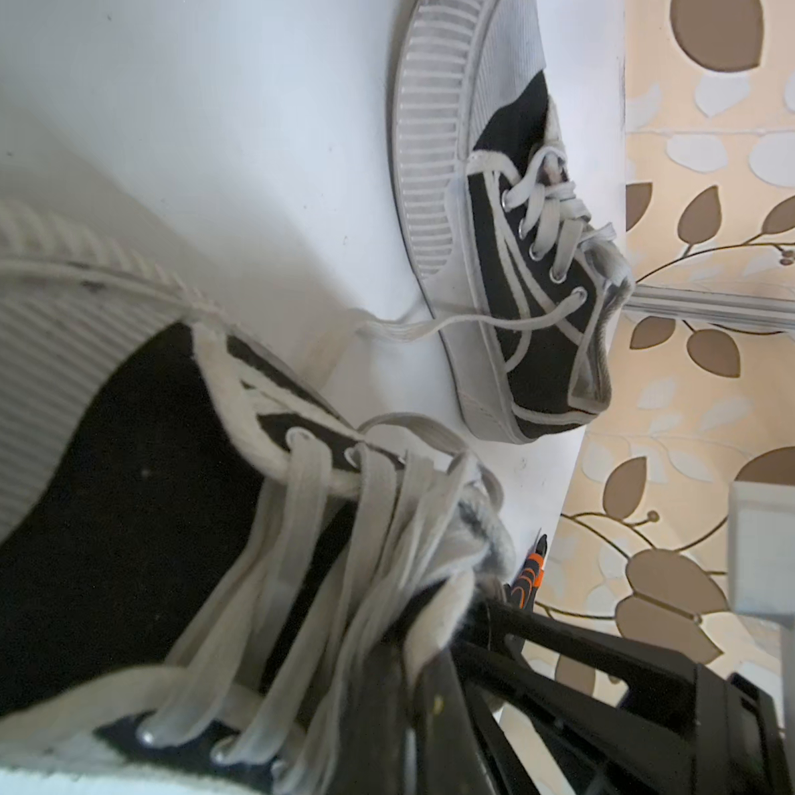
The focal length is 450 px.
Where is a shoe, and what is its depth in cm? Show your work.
Pixel: (508, 252)
Edge pixels: (406, 244), (573, 188)
Size in the image = √((573 - 406)² + (244 - 188)²) = 176 px
Real size ≈ 8.5 cm
Depth = focal length · real size / size in the image = 450 · 8.5 / 176 = 21.7 cm
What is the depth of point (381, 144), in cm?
18.0
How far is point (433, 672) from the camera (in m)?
0.079
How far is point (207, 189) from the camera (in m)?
0.122
